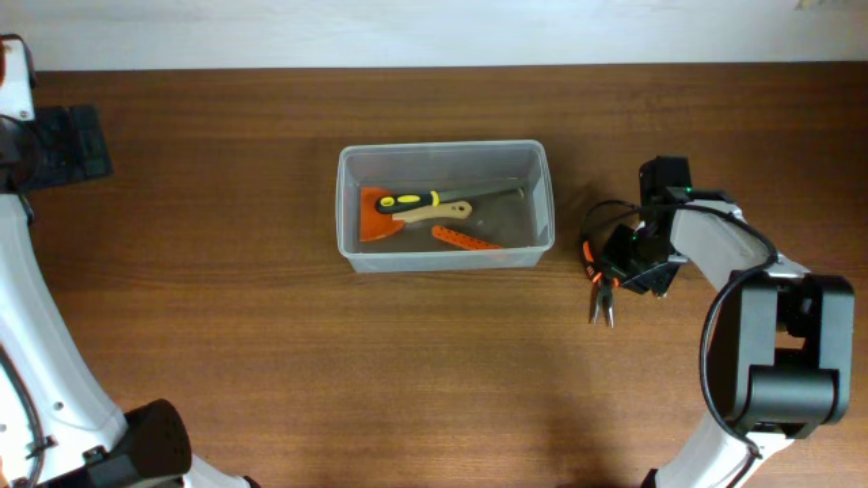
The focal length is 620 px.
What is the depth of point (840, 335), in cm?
49.3
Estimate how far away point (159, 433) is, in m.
0.457
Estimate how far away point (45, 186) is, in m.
0.538
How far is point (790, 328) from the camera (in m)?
0.536
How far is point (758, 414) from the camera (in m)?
0.499
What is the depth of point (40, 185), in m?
0.537
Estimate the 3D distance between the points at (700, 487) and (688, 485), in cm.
1.7
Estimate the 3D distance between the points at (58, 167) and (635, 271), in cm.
68.3
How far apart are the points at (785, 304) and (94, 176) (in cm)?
62.3
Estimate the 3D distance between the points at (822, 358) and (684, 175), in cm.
33.5
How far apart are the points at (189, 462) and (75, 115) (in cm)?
32.7
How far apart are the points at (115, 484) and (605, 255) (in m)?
0.658
